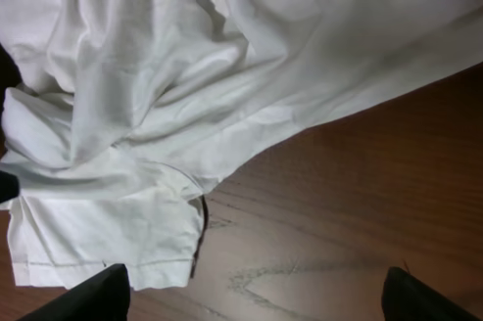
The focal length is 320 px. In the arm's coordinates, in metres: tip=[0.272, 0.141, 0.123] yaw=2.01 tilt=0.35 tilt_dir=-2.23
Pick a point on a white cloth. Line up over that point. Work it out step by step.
White cloth: at (172, 83)
Spot straight below the gripper: (287, 201)
Error right in the image: about -0.084 m
Error up in the image: about 0.084 m
Image right, in the arm's axes = (cos(yaw), sin(yaw)) = (cos(2.01), sin(2.01)) = (-0.425, 0.905)
Image up, in the arm's axes = (-sin(yaw), cos(yaw)) = (-0.905, -0.425)
Move = error right * image right + error up * image up = -0.084 * (-0.425, 0.905) + 0.084 * (-0.905, -0.425) = (-0.040, -0.112) m
Goal = tip + move = (0.272, 0.141) + (-0.040, -0.112) = (0.232, 0.029) m
Distance to move = sqrt((-0.040)^2 + (-0.112)^2) = 0.119 m
Lined up already (within 0.02 m)? 0.119 >= 0.02, so no
